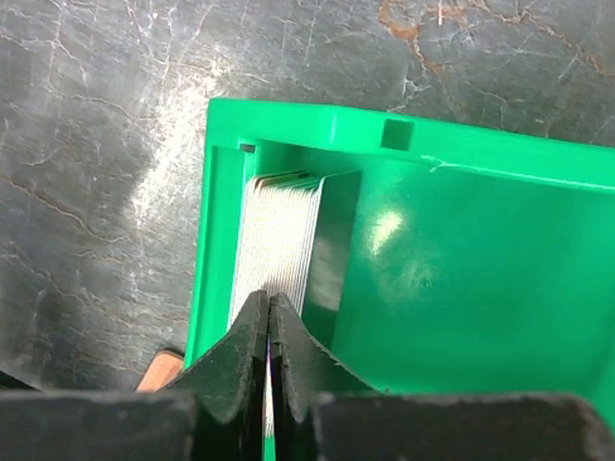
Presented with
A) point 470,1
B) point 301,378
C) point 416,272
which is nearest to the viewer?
point 301,378

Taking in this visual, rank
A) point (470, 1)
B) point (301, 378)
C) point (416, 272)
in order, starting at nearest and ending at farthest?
point (301, 378)
point (470, 1)
point (416, 272)

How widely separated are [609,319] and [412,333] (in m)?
0.078

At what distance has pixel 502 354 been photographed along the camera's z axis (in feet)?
0.694

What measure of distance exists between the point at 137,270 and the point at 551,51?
0.184 m

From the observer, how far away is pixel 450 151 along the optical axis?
0.402ft

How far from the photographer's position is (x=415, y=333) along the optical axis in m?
0.211

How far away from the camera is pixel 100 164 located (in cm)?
20.0

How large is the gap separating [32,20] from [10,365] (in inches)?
6.06

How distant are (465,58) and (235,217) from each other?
0.104m

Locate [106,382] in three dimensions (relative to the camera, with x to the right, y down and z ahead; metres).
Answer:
(-0.094, 0.071, 0.221)

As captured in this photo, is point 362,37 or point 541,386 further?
point 541,386

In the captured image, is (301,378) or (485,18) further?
(485,18)

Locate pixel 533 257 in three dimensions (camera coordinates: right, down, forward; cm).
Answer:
(9.0, 1.1, 20.2)

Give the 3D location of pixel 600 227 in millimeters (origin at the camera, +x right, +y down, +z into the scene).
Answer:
(113, -1, 198)

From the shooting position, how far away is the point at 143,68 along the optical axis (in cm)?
19.2

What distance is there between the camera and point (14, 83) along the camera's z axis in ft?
0.639

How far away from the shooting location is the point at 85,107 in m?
0.196

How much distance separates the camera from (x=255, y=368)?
90 mm

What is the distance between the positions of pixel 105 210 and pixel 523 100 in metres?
0.172

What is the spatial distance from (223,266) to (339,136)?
0.069m

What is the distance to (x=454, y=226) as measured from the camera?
20.0 centimetres
